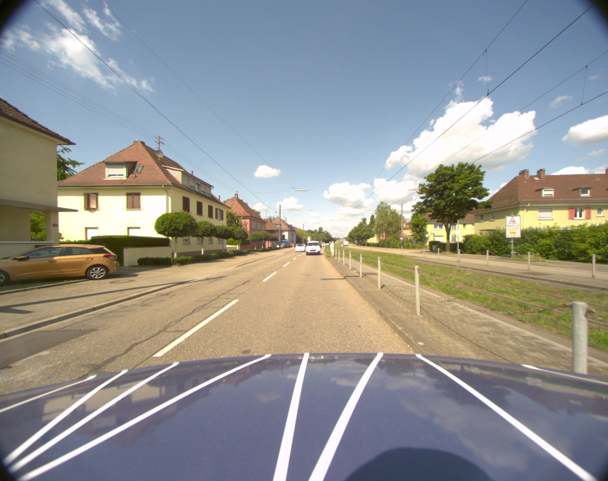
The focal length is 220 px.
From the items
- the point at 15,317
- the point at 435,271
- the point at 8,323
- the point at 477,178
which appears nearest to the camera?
the point at 8,323

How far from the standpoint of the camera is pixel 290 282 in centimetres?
926

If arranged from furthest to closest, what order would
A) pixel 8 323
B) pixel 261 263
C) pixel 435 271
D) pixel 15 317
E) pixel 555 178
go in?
pixel 555 178 > pixel 261 263 > pixel 435 271 > pixel 15 317 > pixel 8 323

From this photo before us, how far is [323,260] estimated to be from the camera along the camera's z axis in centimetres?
2005

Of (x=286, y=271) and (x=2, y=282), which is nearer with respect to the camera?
(x=2, y=282)

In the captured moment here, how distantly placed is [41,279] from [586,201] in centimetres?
4843

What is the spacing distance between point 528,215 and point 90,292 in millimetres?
41107

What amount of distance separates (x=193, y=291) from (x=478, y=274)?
14.0m

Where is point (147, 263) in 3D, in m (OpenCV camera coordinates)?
(-10.65, 1.61, 14.96)

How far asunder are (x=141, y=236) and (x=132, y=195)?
374cm

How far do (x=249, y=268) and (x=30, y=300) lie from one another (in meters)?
9.62

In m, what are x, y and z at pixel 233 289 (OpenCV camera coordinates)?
(-2.68, 1.87, 8.26)

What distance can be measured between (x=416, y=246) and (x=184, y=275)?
4818 cm

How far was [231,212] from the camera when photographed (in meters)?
38.2

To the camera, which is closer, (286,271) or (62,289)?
(62,289)

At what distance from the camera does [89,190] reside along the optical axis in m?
19.9

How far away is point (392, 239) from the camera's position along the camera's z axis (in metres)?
62.7

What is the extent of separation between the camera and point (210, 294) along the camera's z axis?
7.54m

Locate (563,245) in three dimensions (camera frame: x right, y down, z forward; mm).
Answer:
(21467, 443, 17711)

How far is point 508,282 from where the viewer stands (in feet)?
29.9

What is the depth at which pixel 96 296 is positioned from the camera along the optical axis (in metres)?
7.22

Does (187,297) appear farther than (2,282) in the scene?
No

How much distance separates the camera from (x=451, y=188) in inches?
1006
